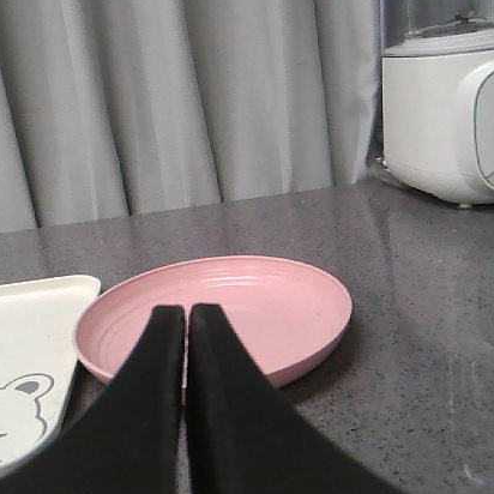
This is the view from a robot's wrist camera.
Seen from the wrist camera, the pink plate @ [278, 312] is offset from the fingertips by 7.2 cm to the right.
